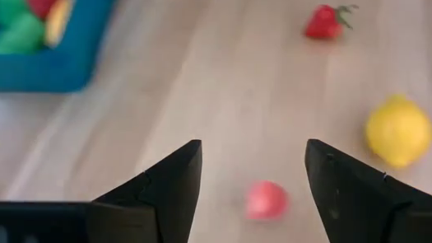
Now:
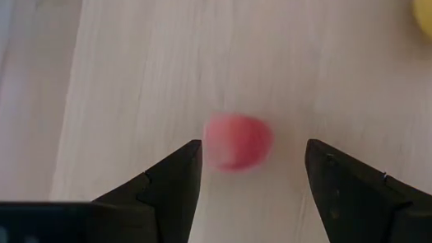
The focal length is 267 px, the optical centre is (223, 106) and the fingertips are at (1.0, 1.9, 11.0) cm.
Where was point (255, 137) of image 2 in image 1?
[277, 198]
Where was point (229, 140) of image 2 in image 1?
[261, 195]
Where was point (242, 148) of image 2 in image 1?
[270, 202]
